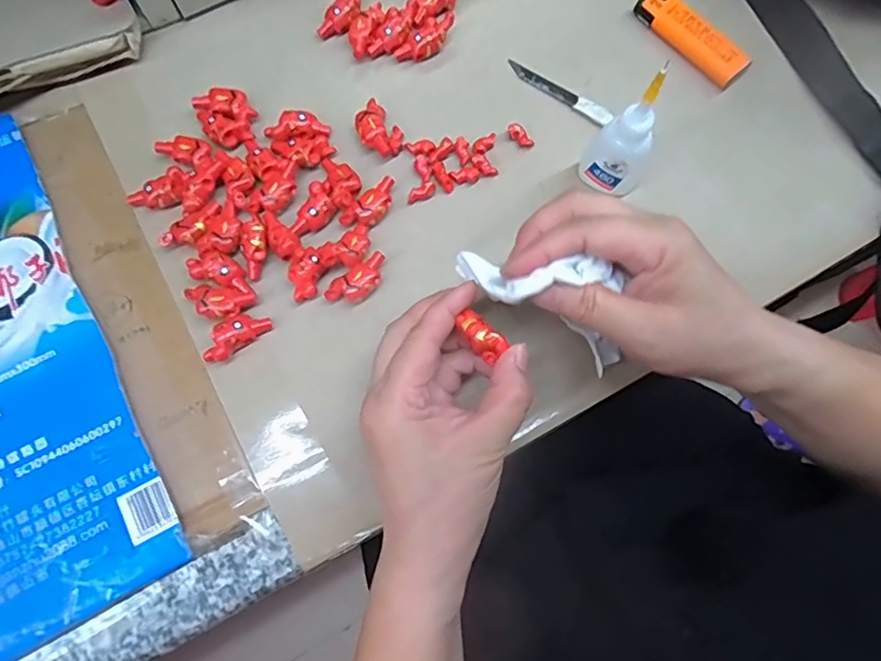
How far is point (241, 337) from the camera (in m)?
0.292
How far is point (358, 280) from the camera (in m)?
0.301
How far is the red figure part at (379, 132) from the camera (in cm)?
33.5
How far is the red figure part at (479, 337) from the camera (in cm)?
26.3
